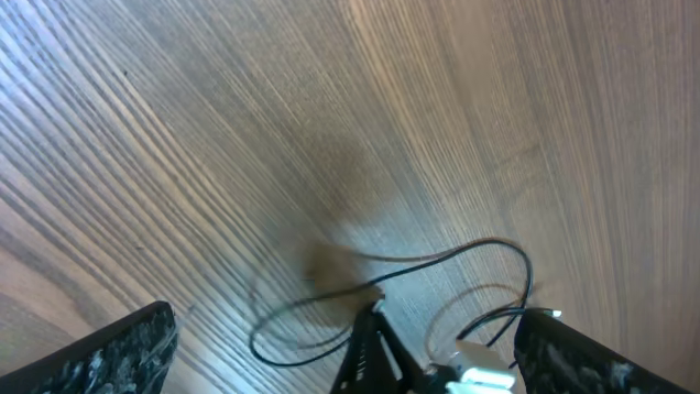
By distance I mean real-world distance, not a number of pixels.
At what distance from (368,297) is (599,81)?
0.257 metres

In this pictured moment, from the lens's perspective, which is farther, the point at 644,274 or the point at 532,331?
the point at 644,274

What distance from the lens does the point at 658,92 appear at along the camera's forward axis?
301 millimetres

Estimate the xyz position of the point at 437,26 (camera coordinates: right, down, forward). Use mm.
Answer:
(56, -109, 227)

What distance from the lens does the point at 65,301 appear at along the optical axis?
0.778 ft

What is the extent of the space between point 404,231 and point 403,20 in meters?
0.154

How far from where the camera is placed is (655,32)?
0.900ft

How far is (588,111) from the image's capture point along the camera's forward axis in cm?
29.0

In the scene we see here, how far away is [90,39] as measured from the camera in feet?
0.594

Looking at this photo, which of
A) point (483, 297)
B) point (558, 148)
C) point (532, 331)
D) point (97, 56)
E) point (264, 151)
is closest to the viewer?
point (532, 331)

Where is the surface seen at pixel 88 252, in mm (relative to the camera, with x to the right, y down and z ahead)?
(-168, 36, 228)

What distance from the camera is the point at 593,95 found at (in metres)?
0.284

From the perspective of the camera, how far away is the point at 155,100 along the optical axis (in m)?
0.201

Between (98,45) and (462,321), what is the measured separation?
364mm

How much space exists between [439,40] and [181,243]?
21.9 cm

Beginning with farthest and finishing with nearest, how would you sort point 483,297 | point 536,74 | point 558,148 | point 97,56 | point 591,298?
point 591,298, point 483,297, point 558,148, point 536,74, point 97,56

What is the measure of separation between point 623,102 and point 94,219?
40.6cm

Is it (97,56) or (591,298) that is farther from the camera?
(591,298)

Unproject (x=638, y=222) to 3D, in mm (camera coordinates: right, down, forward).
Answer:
(303, 27, 370)

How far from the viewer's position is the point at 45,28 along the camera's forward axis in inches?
6.87

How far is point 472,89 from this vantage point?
252 mm

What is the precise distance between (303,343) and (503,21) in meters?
0.295

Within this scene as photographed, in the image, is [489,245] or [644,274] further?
[644,274]
